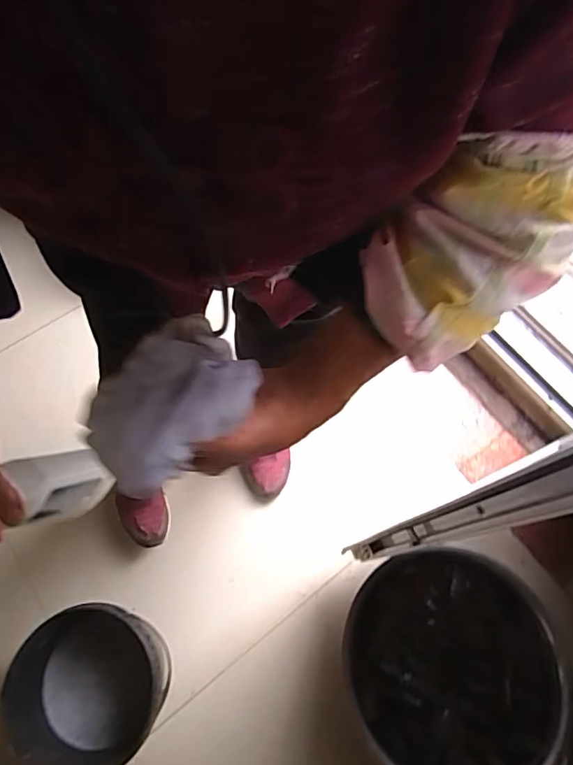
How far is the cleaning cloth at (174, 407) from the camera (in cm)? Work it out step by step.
Opposite edges: (117, 489), (257, 362)
Physical size ≈ 12.0 cm
Apparent size = √((257 - 117)² + (489 - 362)²) = 189 px
Focal length ≈ 520 px
Depth = focal length · physical size / apparent size = 520 · 12.0 / 189 = 33.0 cm
